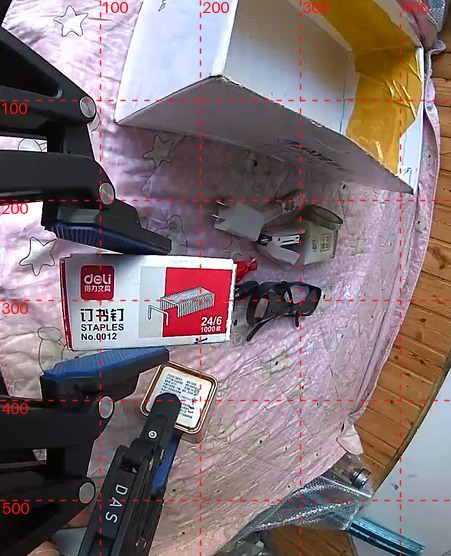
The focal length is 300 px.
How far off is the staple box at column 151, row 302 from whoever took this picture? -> 112 mm
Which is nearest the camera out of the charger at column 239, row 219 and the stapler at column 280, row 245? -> the charger
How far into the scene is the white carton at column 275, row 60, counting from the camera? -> 251 mm
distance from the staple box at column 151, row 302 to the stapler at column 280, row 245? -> 229 mm
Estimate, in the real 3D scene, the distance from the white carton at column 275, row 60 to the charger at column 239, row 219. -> 187 mm
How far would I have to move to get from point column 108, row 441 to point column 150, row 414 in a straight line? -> 130 mm
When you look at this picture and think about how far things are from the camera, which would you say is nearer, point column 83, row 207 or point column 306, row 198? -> point column 83, row 207
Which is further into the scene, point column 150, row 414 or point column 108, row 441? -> point column 108, row 441
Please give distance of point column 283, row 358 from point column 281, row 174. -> 265 mm
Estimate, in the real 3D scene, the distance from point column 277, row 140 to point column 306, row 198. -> 160 mm
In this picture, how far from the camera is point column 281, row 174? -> 310 mm
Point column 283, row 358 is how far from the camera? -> 426 mm
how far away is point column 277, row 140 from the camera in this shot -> 202 mm
